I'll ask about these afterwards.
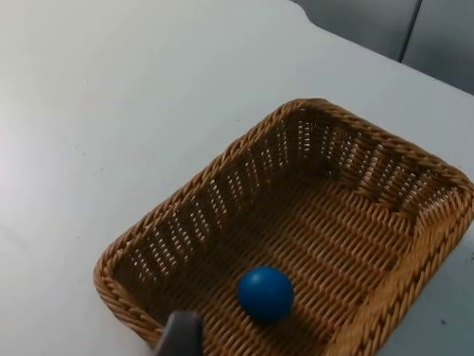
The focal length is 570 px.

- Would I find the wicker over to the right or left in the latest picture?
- right
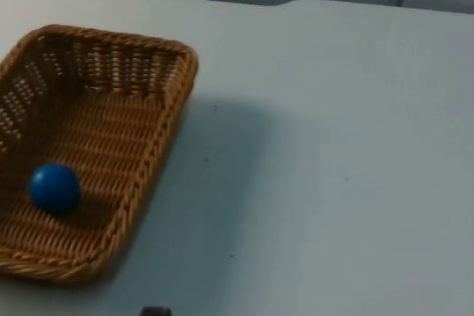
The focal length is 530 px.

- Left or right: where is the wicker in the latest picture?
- left
